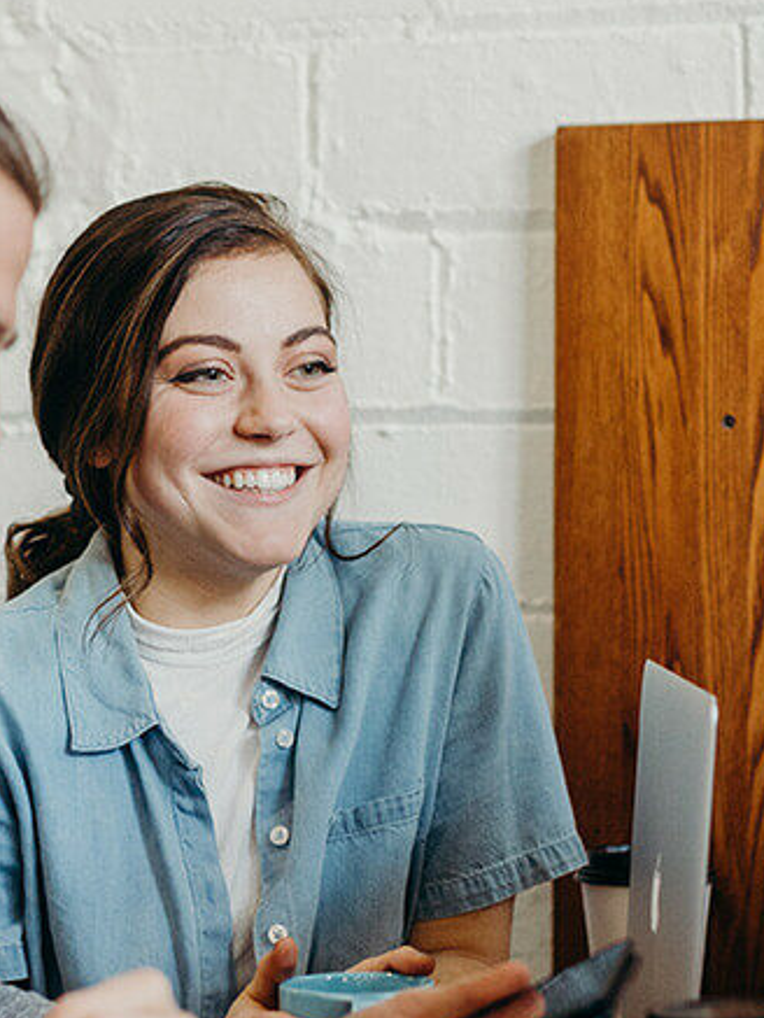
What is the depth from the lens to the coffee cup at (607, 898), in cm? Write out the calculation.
Edges: (603, 845), (600, 950)
Actual span across the view ≈ 8.0 cm
Apparent span = √((603 - 600)² + (950 - 845)²) = 105 px
Focal length ≈ 1890 px
Distance = focal length · actual span / apparent span = 1890 · 8.0 / 105 = 144.0 cm
